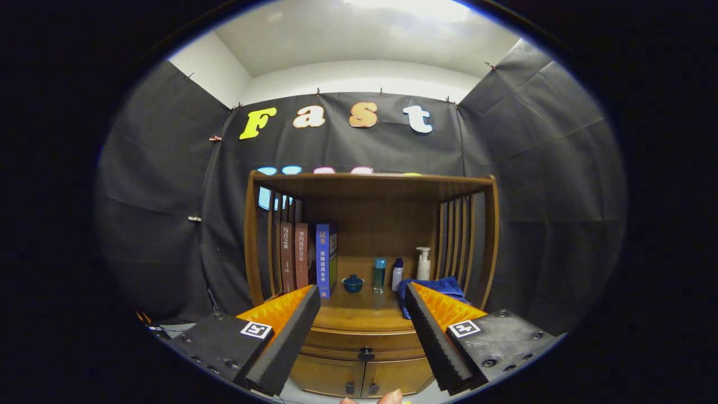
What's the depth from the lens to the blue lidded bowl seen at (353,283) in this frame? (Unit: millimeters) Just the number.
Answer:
555
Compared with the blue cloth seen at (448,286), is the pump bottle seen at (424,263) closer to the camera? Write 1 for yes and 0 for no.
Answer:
0
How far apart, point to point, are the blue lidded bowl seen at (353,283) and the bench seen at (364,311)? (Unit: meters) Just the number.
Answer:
0.145
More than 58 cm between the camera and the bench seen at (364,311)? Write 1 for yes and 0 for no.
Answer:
0
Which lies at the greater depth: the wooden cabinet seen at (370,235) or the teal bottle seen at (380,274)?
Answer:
wooden cabinet
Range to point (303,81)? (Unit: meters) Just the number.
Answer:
1.209
